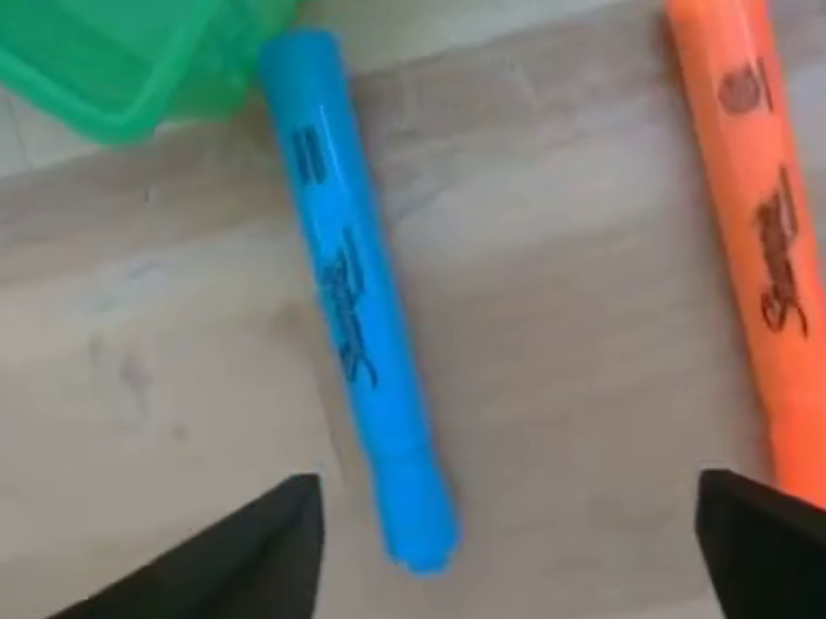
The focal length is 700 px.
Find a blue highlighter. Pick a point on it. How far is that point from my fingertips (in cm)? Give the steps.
Where the fingertips would meet: pixel (502, 496), depth ≈ 11.0 cm
Blue highlighter: pixel (358, 327), depth ≈ 15.7 cm
Ahead = object depth - fingertip depth = 15.7 - 11.0 = 4.7 cm
Right of the fingertips ≈ -2.8 cm
Down from the fingertips ≈ -3.0 cm
Distance = sqrt(ahead^2 + right^2 + down^2) = sqrt(4.7^2 + (-2.8)^2 + (-3.0)^2) = 6.2 cm
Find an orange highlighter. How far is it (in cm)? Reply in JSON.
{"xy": [775, 304], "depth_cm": 14.7}
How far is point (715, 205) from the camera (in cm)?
15.2
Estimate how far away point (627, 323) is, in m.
0.162
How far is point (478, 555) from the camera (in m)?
0.173
